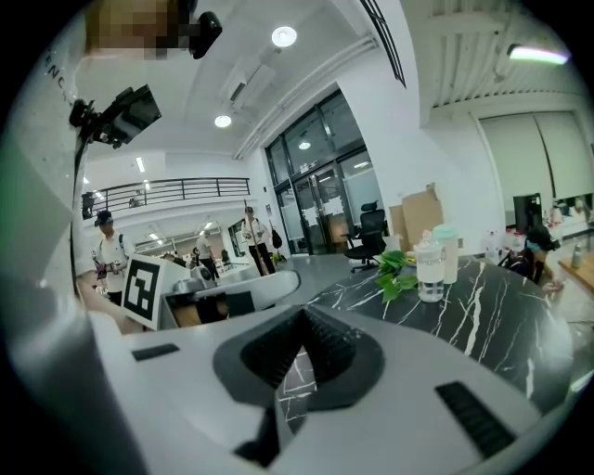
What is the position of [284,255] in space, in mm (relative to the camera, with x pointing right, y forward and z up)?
(-657, 5268, -719)

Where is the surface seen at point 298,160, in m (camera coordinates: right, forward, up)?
(-0.115, 4.359, 2.566)

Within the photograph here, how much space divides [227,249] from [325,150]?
574.7 cm

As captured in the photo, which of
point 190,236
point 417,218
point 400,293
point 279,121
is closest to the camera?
point 400,293

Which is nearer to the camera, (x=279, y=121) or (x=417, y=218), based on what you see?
(x=417, y=218)

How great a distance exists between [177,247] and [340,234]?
22.300ft

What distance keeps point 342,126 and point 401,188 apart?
2333mm

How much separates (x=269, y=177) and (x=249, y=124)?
2279 millimetres

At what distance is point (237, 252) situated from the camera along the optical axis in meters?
6.123

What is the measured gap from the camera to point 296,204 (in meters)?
4.532

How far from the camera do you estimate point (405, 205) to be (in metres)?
2.346

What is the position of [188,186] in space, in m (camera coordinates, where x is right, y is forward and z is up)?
(-4.050, 4.088, 1.820)

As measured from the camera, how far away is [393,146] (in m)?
2.259

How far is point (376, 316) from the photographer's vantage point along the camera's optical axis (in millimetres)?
348

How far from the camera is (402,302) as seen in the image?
36.1cm

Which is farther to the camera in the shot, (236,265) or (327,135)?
(236,265)

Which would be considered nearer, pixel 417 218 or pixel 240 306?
pixel 240 306

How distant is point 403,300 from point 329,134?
4.335 meters

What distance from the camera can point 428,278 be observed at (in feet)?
1.006

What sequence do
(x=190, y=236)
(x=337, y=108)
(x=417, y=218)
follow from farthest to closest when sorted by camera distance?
(x=190, y=236), (x=337, y=108), (x=417, y=218)

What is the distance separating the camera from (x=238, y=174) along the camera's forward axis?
5.459 metres

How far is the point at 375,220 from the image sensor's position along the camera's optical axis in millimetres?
2158

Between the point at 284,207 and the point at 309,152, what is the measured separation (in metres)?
2.100
